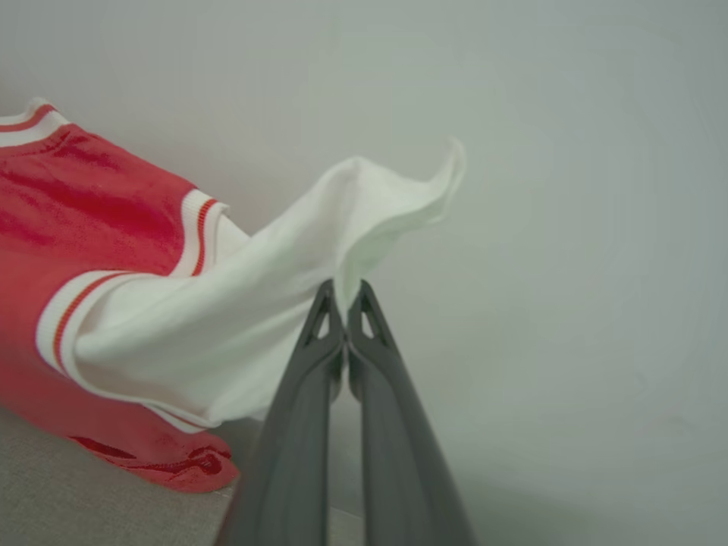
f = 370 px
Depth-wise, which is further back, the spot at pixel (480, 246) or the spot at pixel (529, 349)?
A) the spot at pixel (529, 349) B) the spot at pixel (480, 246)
A
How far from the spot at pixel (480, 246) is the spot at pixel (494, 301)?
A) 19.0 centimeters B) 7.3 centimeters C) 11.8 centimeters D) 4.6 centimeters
D
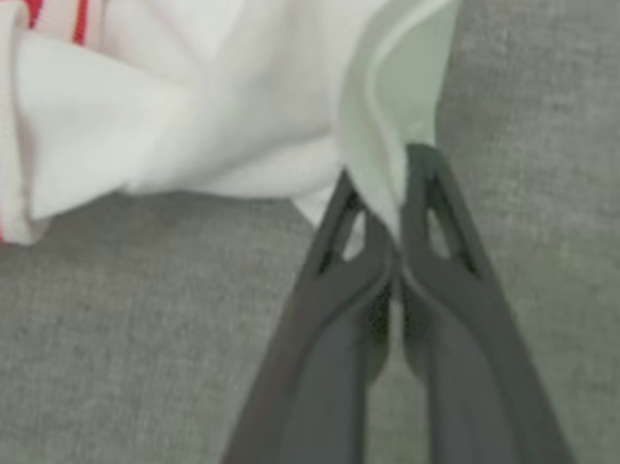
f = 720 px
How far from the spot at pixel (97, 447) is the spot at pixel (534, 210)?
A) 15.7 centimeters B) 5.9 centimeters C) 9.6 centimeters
C
